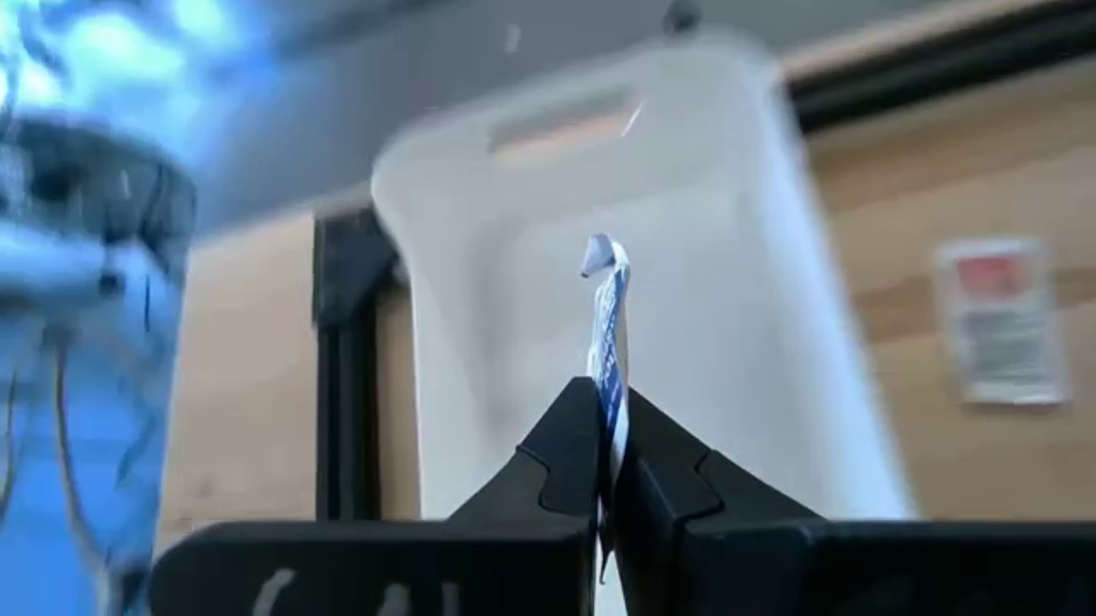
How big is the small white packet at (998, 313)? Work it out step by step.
Physical size: about 6.4 cm
Endpoints: (986, 238), (1014, 403)
Size in pixels = sqrt((1014 - 986)^2 + (403 - 238)^2) = 167 px
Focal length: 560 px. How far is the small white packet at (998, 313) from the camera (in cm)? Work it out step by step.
Depth = focal length * physical size / size in pixels = 560 * 6.4 / 167 = 21.5 cm
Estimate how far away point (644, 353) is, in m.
0.238
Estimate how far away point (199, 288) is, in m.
0.328
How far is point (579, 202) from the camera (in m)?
0.255
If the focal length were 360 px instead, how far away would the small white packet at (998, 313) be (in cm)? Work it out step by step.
Depth = focal length * physical size / size in pixels = 360 * 6.4 / 167 = 13.8 cm
